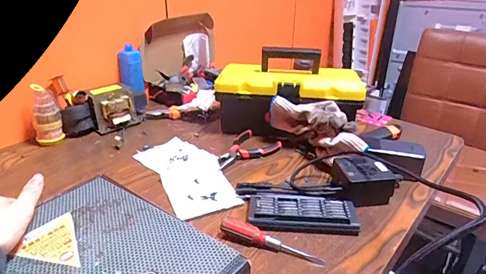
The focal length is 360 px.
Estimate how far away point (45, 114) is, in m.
0.69
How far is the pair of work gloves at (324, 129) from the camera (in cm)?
68.3
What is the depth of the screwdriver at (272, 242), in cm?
48.3
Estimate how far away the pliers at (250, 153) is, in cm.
71.7
